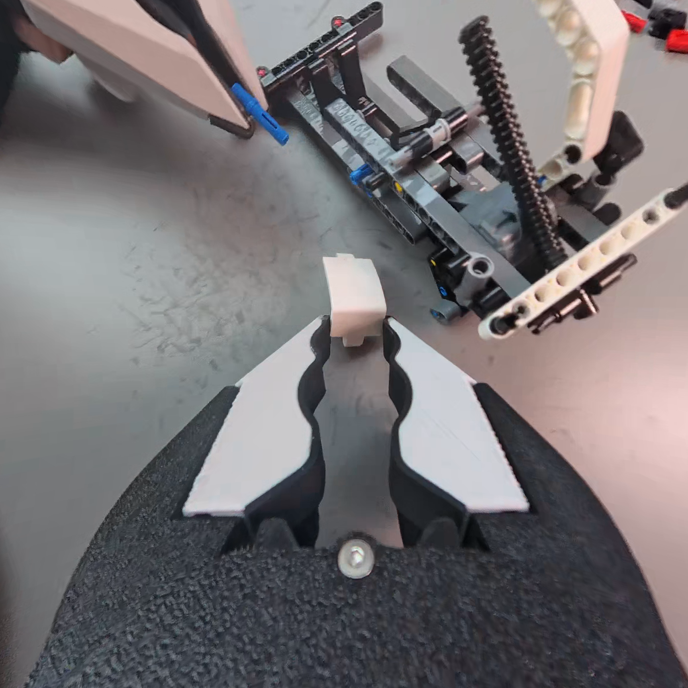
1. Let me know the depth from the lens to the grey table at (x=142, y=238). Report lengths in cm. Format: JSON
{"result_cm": 18.0}
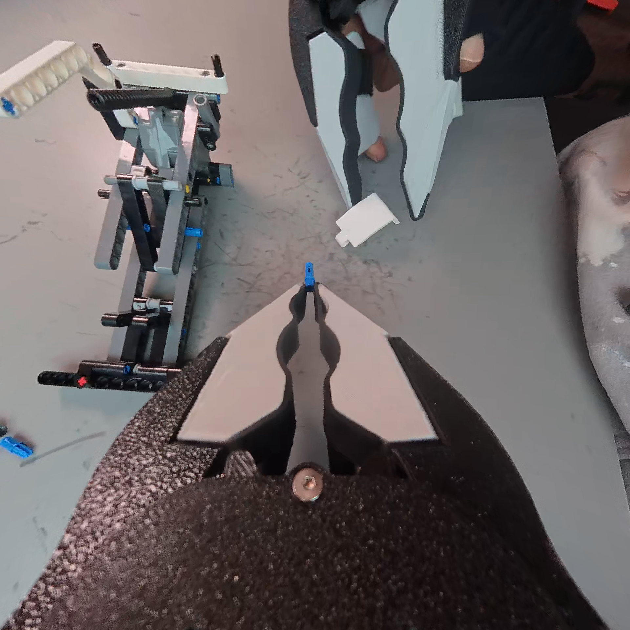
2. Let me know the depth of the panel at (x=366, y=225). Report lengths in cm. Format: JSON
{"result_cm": 17.9}
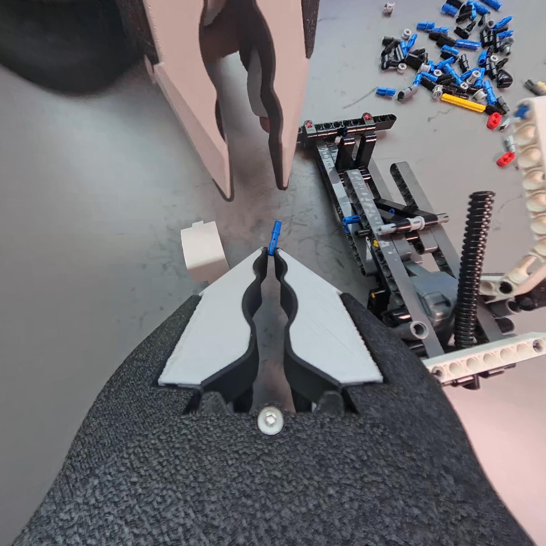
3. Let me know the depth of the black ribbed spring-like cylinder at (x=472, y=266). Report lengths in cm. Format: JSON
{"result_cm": 9.2}
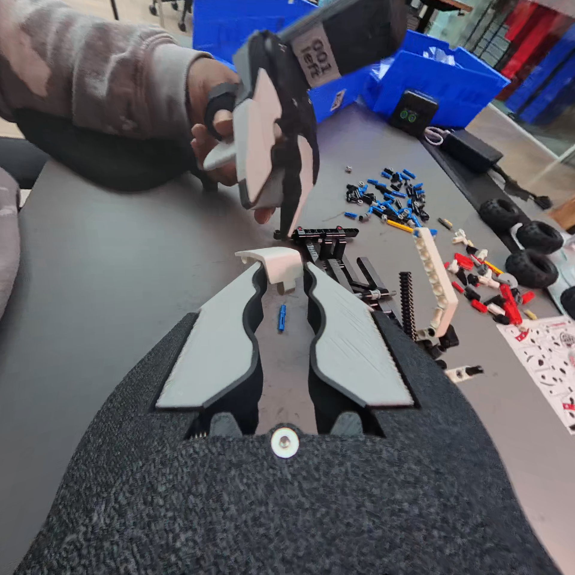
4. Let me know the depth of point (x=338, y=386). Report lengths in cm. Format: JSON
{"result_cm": 6.7}
